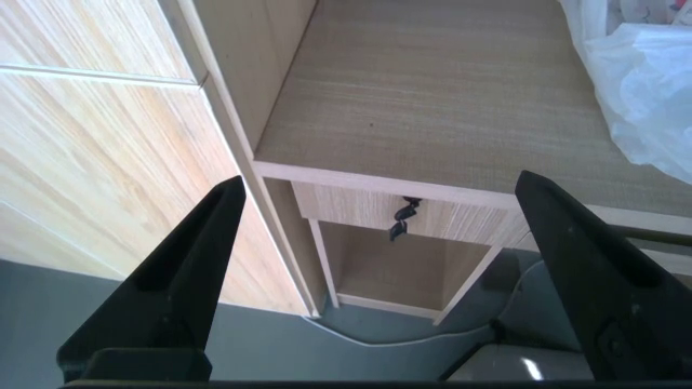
* **the spot at [82, 310] distance to camera (mm):** 1034
* **dist the spot at [31, 262] to the spot at [170, 280] (mm):** 1098
* **camera depth of the spot at [110, 312] (mm):** 75
* **the spot at [110, 312] → the spot at [420, 62] length (mm):** 443
* **distance camera to the spot at [680, 40] (mm):** 292
* **range to the spot at [420, 62] (mm):** 442
